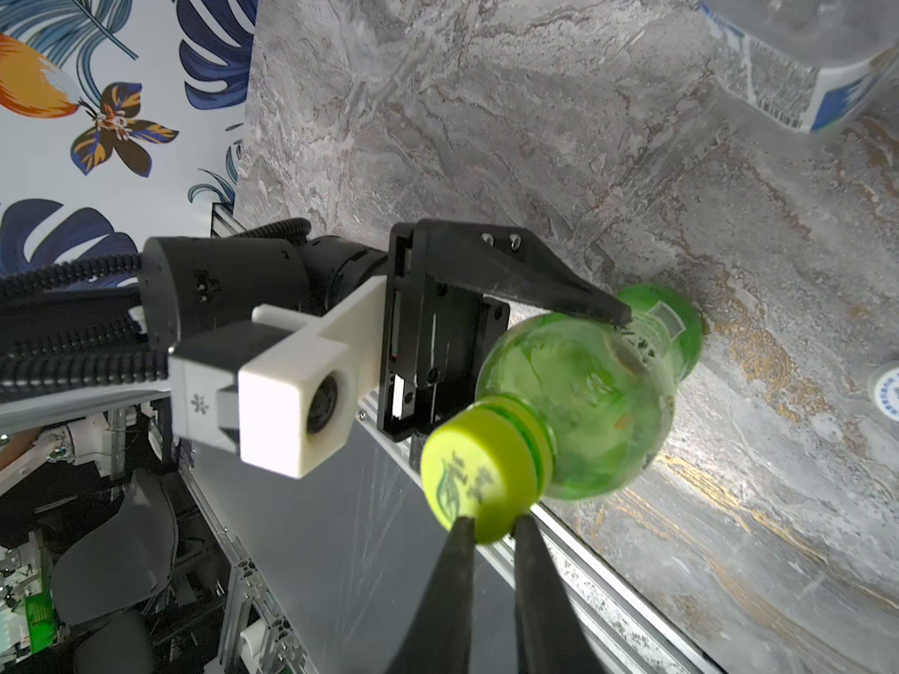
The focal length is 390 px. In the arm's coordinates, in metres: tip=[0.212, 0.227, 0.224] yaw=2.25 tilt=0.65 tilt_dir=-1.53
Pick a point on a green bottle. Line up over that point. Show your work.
Green bottle: pixel (562, 431)
Where the gripper would land: (499, 539)
Gap right in the picture ≈ 0.003 m
Gap up in the picture ≈ 0.015 m
Picture right, in the arm's axes = (cos(yaw), sin(yaw)) = (cos(2.25), sin(2.25)) = (-0.628, 0.778)
Picture up, in the arm's axes = (-sin(yaw), cos(yaw)) = (-0.778, -0.628)
Move = gap right × picture right + gap up × picture up = 0.003 × (-0.628, 0.778) + 0.015 × (-0.778, -0.628) = (-0.014, -0.007) m
Target = tip + move = (0.212, 0.227) + (-0.014, -0.007) = (0.198, 0.220) m
Distance to move = √((-0.014)² + (-0.007)²) = 0.016 m
Lined up before moving (within 0.02 m)? 0.016 < 0.02, so yes
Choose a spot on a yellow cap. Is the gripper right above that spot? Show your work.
Yellow cap: pixel (488, 453)
Where the gripper would land: (499, 539)
Gap right in the picture ≈ -0.004 m
Gap up in the picture ≈ 0.019 m
Picture right, in the arm's axes = (cos(yaw), sin(yaw)) = (cos(2.25), sin(2.25)) = (-0.628, 0.778)
Picture up, in the arm's axes = (-sin(yaw), cos(yaw)) = (-0.778, -0.628)
Move = gap right × picture right + gap up × picture up = -0.004 × (-0.628, 0.778) + 0.019 × (-0.778, -0.628) = (-0.012, -0.015) m
Target = tip + move = (0.212, 0.227) + (-0.012, -0.015) = (0.200, 0.212) m
Distance to move = √((-0.012)² + (-0.015)²) = 0.019 m
Lined up (within 0.02 m)? 0.019 < 0.02, so yes
